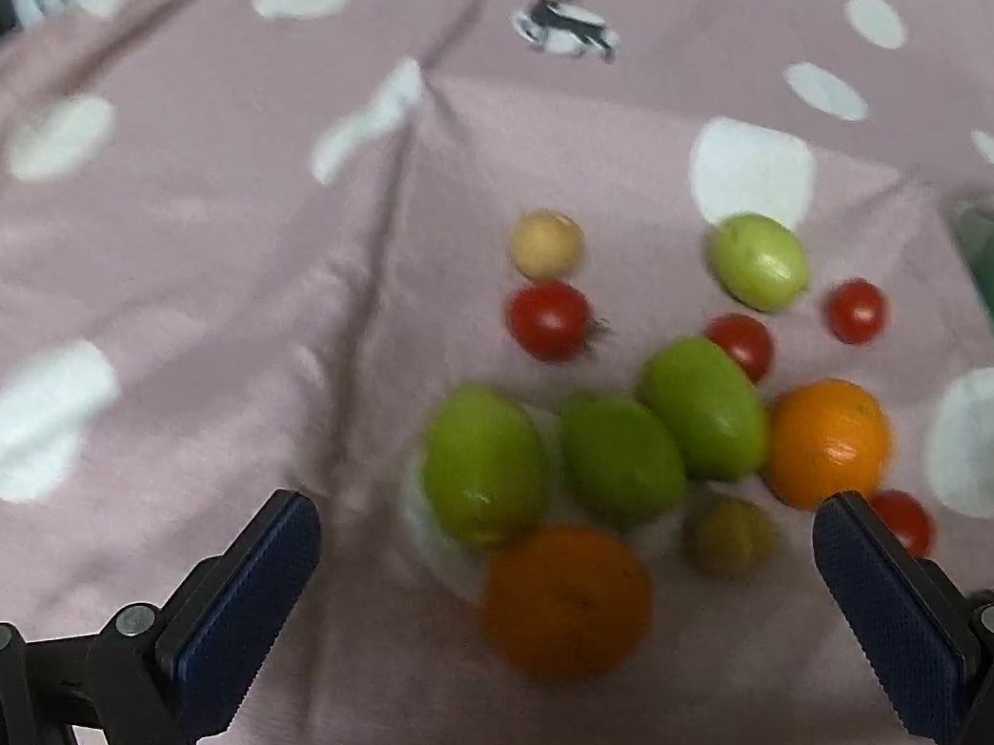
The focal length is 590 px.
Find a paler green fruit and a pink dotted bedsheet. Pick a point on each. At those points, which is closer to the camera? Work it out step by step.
Paler green fruit: pixel (485, 473), depth ≈ 14.8 cm
Pink dotted bedsheet: pixel (189, 254), depth ≈ 20.1 cm
Compare the depths: 14.8 < 20.1
Closer to the camera: paler green fruit
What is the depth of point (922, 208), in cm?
27.5
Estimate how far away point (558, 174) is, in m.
0.253
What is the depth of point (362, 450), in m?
0.164
